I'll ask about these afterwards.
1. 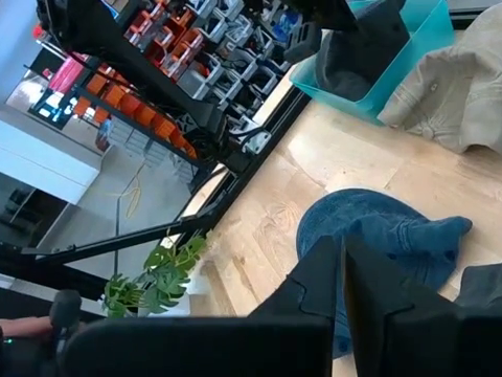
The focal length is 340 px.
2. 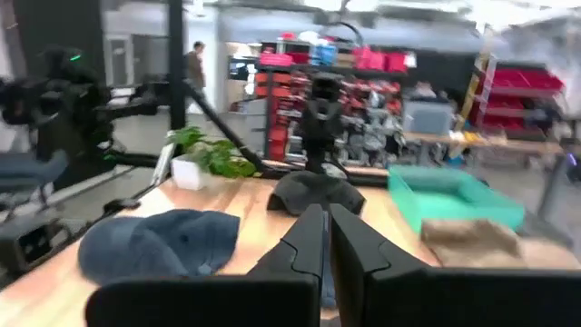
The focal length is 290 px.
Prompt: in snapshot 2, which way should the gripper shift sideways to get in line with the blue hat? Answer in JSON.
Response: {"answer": "left"}

